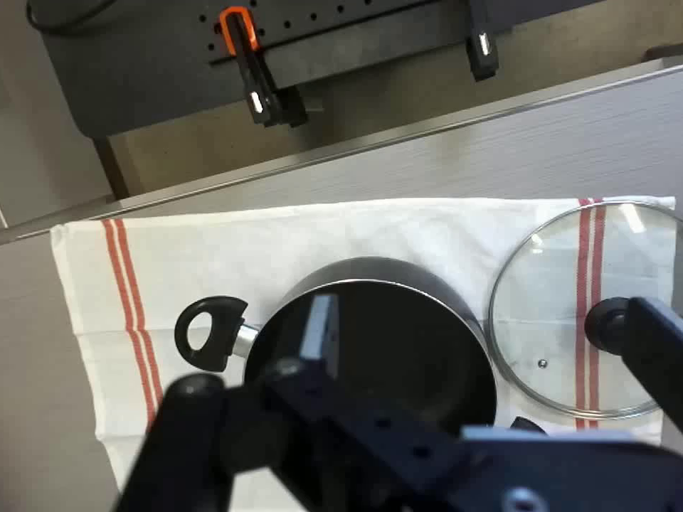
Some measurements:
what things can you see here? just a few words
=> pot, glass lid, striped cloth, robot gripper, clamps
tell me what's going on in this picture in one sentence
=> a robot gripper is over a dark cooking pot and its glass lid, which are sitting on a white cloth with red stripes on a grey surface.
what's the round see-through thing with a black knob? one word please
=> lid
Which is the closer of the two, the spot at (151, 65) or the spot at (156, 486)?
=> spot at (156, 486)
